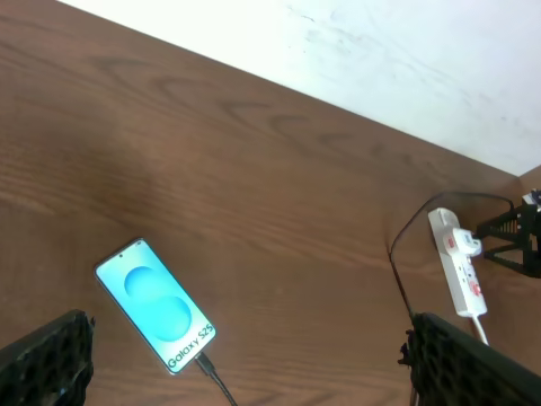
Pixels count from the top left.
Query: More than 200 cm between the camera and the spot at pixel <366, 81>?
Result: No
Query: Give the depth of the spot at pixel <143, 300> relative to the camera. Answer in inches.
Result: 15.6
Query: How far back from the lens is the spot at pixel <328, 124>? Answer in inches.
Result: 28.6
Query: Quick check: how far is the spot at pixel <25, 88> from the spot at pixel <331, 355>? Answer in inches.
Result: 20.8
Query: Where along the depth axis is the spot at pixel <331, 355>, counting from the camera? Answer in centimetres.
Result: 49.5
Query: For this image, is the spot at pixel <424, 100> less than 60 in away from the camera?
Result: Yes
